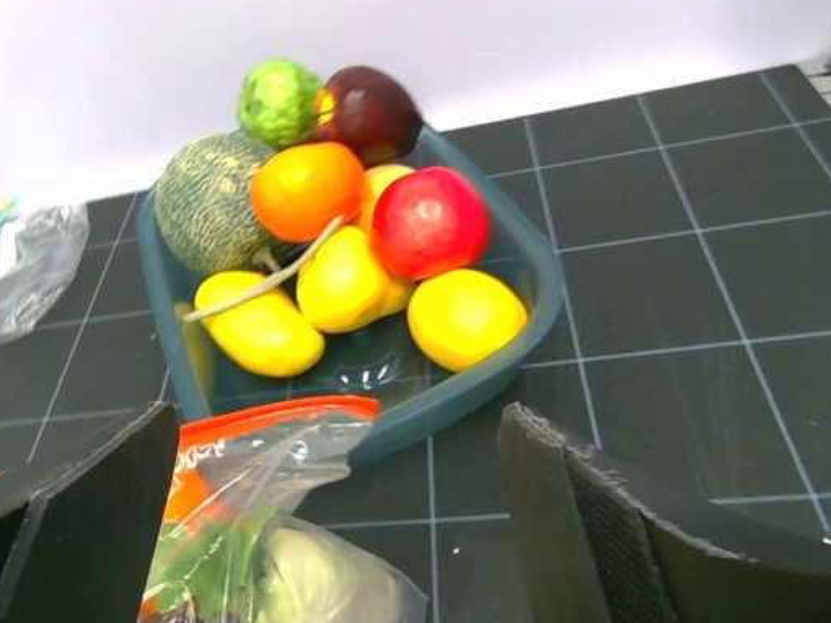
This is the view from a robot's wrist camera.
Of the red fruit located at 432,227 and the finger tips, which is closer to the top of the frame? The red fruit located at 432,227 is closer to the top edge than the finger tips.
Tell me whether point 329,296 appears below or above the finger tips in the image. In the image, point 329,296 is above the finger tips.
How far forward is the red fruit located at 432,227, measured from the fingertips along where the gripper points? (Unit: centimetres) In the gripper's forward direction, the gap from the tips to the red fruit located at 432,227 measures 23.9 centimetres.
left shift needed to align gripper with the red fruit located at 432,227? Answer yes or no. no
